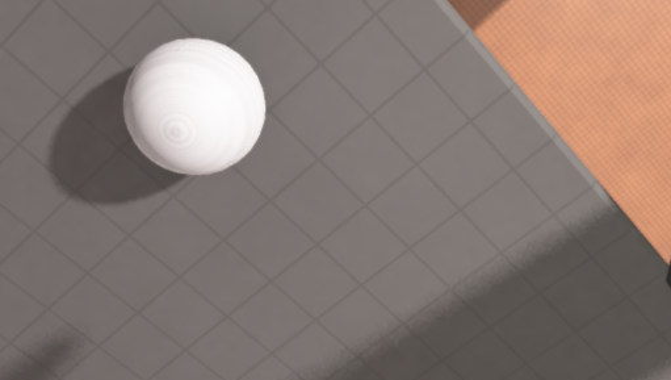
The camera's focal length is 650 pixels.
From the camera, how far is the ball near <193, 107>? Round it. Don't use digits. Nineteen centimetres
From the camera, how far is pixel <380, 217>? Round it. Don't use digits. Twenty-five centimetres
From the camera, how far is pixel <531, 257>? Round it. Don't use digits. Twenty-five centimetres
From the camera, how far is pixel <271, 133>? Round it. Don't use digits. Twenty-four centimetres
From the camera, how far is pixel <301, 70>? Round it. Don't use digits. Twenty-two centimetres
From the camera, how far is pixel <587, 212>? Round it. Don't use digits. Twenty-four centimetres
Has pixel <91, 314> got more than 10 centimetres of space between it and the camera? Yes
